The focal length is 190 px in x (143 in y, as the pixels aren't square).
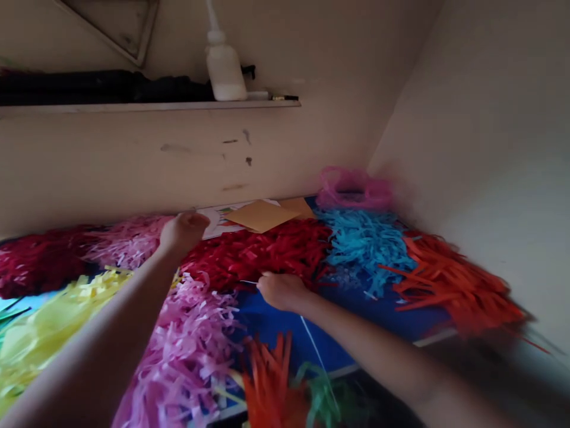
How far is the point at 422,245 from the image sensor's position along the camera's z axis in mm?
481

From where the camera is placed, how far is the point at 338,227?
0.514m

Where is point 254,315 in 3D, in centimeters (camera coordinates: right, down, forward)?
(-6.0, 26.8, 37.3)

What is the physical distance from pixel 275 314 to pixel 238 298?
0.300 ft

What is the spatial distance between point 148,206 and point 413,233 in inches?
32.40

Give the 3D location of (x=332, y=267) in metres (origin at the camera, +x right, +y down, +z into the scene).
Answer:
(0.119, 0.179, 0.467)

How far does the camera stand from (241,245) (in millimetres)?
500

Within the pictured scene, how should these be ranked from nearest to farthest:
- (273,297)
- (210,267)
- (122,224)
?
(273,297) → (210,267) → (122,224)

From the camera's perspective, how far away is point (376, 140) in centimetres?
59.6

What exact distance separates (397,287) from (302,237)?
0.260 meters

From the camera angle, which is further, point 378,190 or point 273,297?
point 378,190

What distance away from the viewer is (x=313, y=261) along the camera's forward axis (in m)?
0.454

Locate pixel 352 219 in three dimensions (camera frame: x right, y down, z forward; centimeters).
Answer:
(18.9, 2.2, 52.4)

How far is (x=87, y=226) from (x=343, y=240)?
753 mm

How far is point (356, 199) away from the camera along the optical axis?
0.686 m

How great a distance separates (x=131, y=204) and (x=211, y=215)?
0.225 m

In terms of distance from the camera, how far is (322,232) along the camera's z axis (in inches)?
20.60

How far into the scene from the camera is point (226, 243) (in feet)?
1.663

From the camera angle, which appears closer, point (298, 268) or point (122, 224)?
point (298, 268)

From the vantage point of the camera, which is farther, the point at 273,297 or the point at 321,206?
the point at 321,206

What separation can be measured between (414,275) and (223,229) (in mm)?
510

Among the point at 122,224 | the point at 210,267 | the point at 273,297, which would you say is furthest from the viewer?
the point at 122,224

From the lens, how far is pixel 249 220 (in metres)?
0.588
